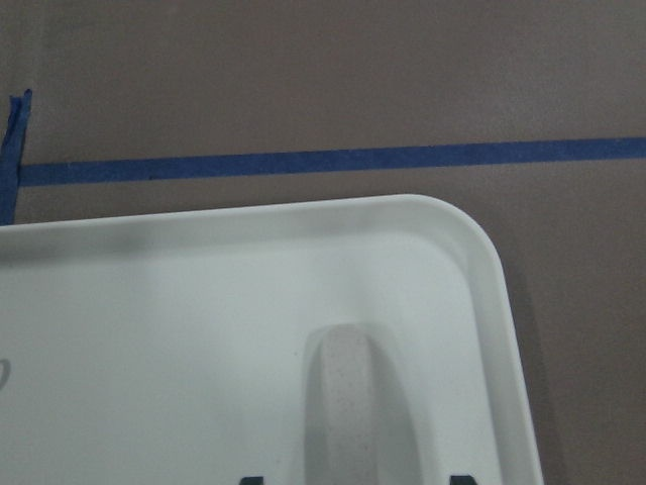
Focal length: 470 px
I'm trying to figure out if the point at x=240, y=15 or the point at x=626, y=412 is closer to the camera. Which?
The point at x=626, y=412
what is distance of the point at x=539, y=176 to the camera
In cm, please.
About 19.6 centimetres
How much distance separates the camera from the point at x=482, y=337? In cm, please.
About 17.4 centimetres
From where this photo was taken, how far away is the point at x=198, y=277? In cm, please.
About 18.3 centimetres
Report the depth value at the point at x=499, y=185. In cm, please.
About 19.5 centimetres
Range to the point at x=66, y=387? In cm, please.
About 17.2 centimetres
